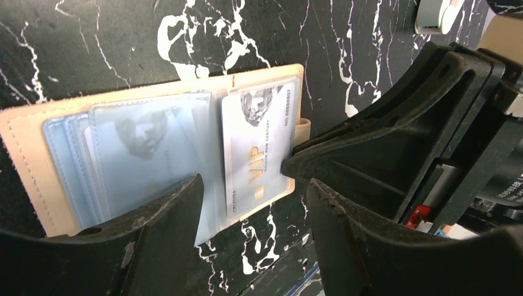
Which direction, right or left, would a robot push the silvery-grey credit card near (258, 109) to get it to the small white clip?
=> Right
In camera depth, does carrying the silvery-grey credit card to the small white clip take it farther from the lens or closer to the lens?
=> Farther
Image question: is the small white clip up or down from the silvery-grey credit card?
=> Up
